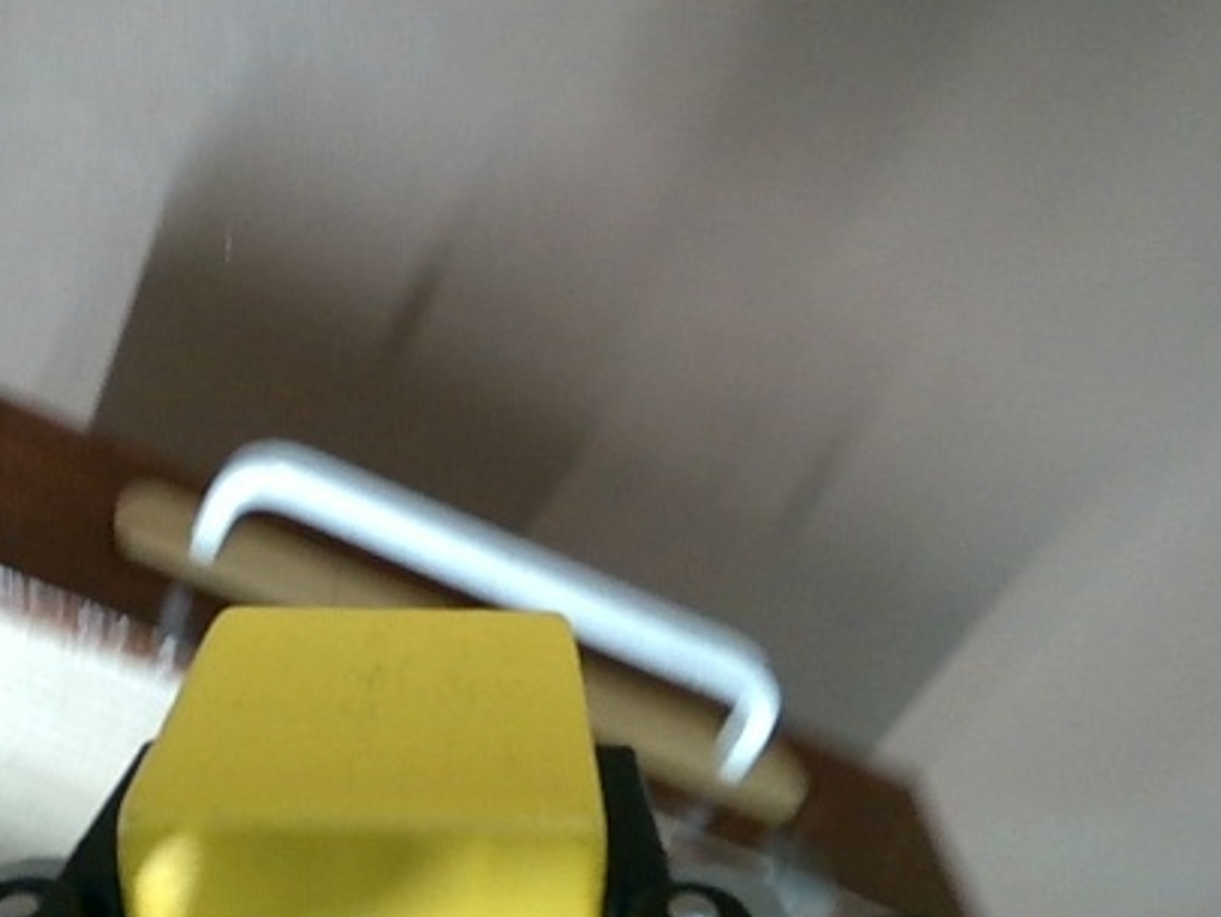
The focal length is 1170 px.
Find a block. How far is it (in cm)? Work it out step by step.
Position in the image: (368, 852)
Edges: (112, 855), (605, 855)
Apparent span = 605 - 112 = 493 px
Real span ≈ 5.3 cm
Depth = focal length · real span / apparent span = 1170 · 5.3 / 493 = 12.6 cm
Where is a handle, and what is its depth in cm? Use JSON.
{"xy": [494, 563], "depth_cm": 30.8}
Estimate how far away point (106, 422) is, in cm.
45.6
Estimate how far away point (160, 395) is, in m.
0.45
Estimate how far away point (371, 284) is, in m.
0.42
